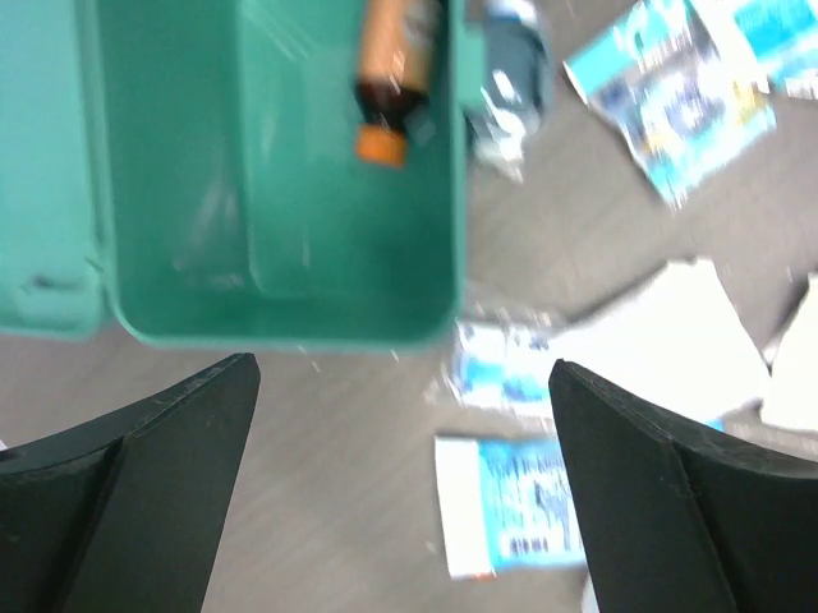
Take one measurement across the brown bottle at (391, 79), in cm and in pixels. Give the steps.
Physical size ≈ 3.8 cm
Opposite edges: (358, 74), (427, 85)
Size in pixels = sqrt((427 - 358)^2 + (85 - 74)^2) = 70 px
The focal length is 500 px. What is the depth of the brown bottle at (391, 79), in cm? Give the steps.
Depth = focal length * physical size / size in pixels = 500 * 3.8 / 70 = 27.1 cm
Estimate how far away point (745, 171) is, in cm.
28.6
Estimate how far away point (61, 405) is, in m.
0.38
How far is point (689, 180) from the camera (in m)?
0.28
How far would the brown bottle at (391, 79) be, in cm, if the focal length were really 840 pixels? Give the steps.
Depth = focal length * physical size / size in pixels = 840 * 3.8 / 70 = 45.6 cm
